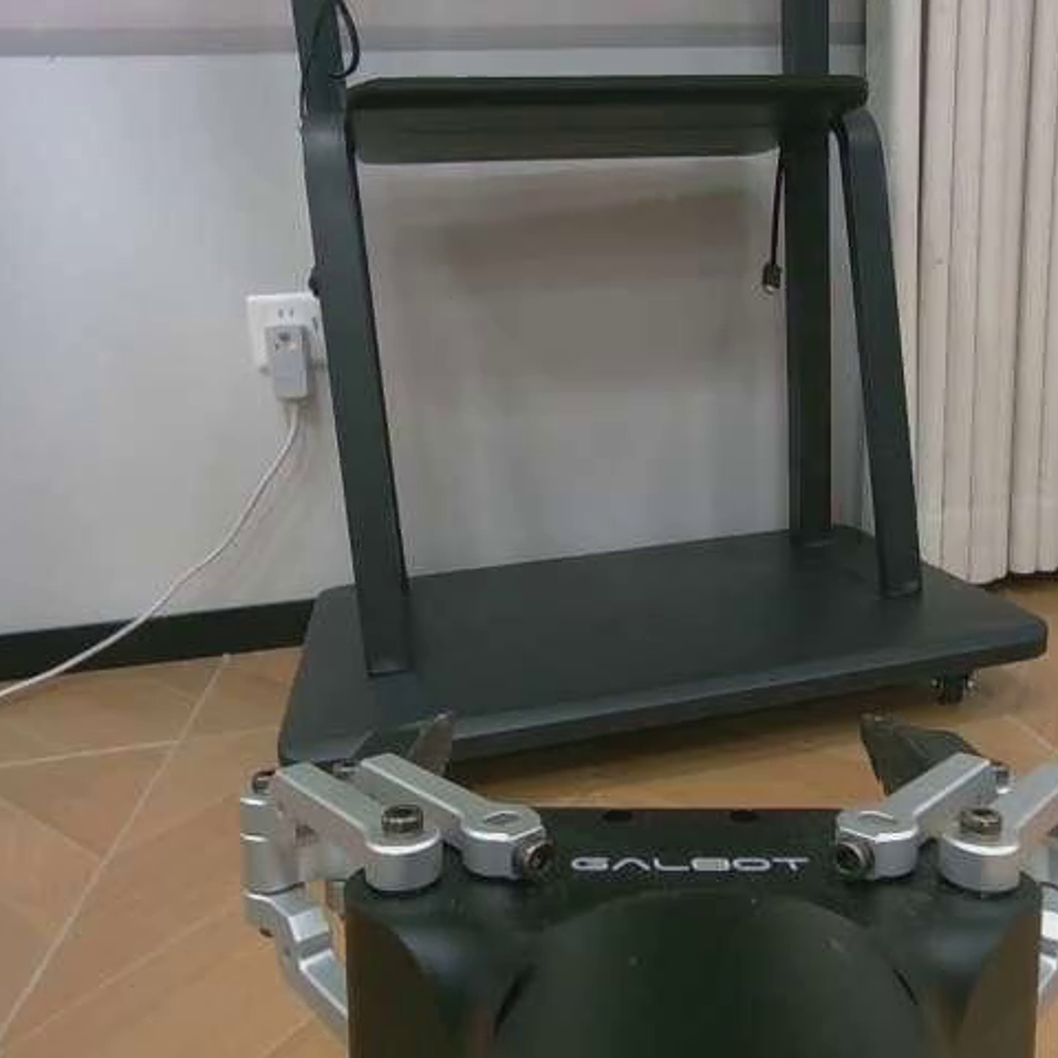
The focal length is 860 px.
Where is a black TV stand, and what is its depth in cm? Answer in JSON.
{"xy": [591, 644], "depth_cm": 82.8}
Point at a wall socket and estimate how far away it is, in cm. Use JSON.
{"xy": [267, 309], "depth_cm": 99.9}
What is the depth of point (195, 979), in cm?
54.9
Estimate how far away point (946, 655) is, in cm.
77.7
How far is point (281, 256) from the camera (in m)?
0.993
